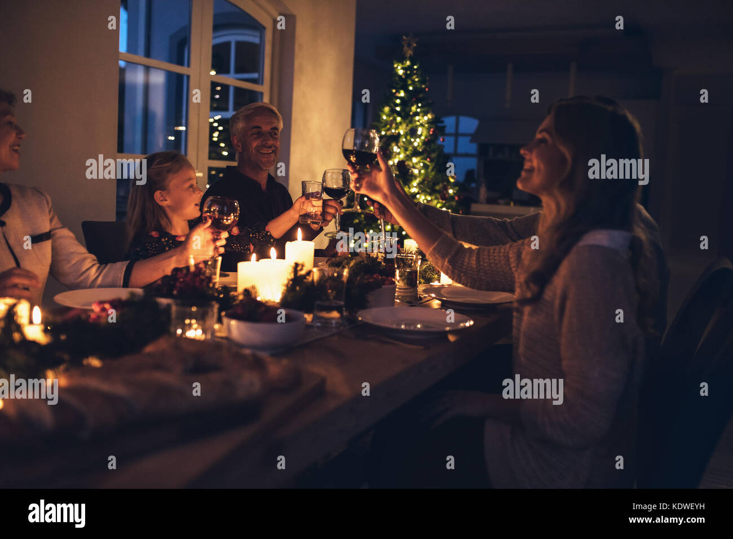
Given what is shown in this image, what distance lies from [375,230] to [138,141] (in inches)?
113

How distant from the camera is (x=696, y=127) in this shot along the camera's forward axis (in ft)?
26.6

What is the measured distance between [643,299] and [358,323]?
659 mm

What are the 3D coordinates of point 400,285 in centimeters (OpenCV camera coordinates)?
(11, 5, 187)

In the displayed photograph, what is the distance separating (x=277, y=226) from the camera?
2.57 meters

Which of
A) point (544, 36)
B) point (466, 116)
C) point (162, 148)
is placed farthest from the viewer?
point (466, 116)

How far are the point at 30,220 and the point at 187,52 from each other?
8.49 feet

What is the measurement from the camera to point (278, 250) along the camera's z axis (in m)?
2.42

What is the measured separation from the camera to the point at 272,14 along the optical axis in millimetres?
4641

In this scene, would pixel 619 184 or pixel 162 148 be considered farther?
pixel 162 148

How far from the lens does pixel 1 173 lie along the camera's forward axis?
2.73m

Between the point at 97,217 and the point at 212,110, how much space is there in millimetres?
1516

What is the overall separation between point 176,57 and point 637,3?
4532mm

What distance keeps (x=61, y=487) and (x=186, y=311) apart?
46 cm

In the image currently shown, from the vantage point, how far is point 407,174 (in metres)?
5.98

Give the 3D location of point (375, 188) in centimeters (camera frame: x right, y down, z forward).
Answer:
(3, -24, 177)

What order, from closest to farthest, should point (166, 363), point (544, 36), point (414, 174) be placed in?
point (166, 363) → point (414, 174) → point (544, 36)

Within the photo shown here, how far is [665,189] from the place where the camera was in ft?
27.5

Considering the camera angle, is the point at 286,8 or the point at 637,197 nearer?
the point at 637,197

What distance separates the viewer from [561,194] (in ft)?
4.25

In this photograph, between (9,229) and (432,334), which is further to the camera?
(9,229)

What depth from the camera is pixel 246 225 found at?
2801mm

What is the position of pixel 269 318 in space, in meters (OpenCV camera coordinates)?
(-0.19, 0.09, 1.17)
